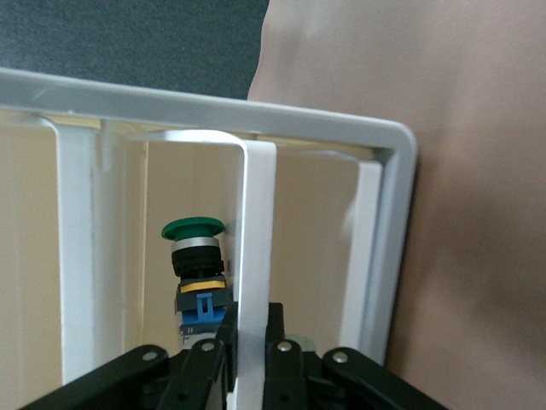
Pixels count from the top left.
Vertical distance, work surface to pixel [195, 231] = 4.1 inches
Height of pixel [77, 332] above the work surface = 6.1 inches
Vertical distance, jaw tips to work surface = 3.0 inches
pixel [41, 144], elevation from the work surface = 7.9 inches
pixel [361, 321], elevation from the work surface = 0.7 inches
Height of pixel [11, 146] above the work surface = 8.5 inches
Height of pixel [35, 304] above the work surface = 8.1 inches
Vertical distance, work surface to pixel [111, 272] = 5.6 inches
